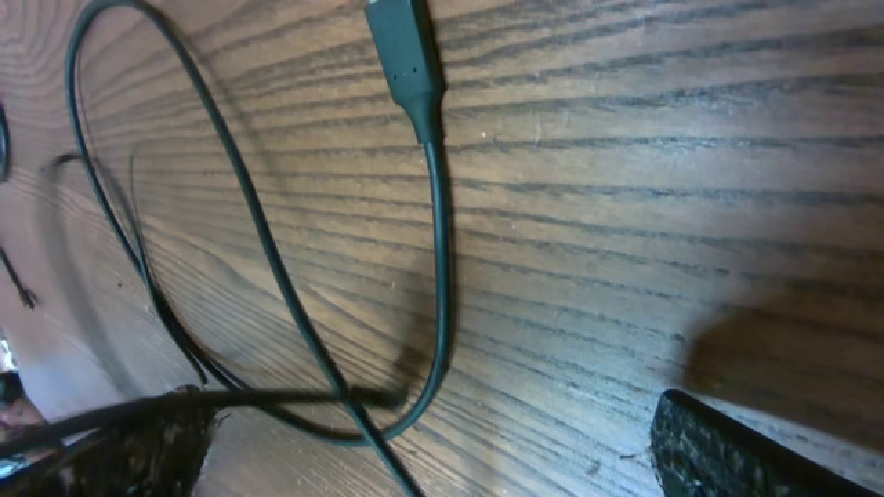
Relative to where the gripper currently aims, the plug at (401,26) lies 0.9 cm left and 7.5 cm up.
The approach-axis offset between the TCP and the plug is 4.9 cm.
